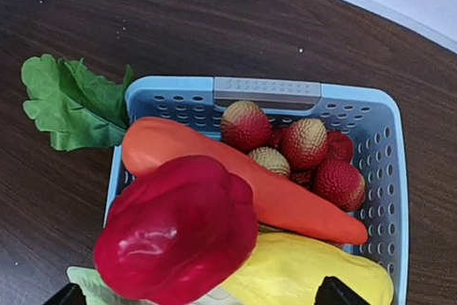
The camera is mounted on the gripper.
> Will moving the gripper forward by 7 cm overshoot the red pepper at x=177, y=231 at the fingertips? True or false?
True.
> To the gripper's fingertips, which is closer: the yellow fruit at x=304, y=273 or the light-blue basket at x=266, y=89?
The yellow fruit.
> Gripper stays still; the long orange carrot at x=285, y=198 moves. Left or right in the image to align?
Left.
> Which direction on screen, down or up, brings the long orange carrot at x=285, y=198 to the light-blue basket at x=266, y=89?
Up.
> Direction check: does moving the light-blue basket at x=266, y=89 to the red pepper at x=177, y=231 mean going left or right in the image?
Left.
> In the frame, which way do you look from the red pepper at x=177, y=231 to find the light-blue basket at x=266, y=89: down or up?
Up.
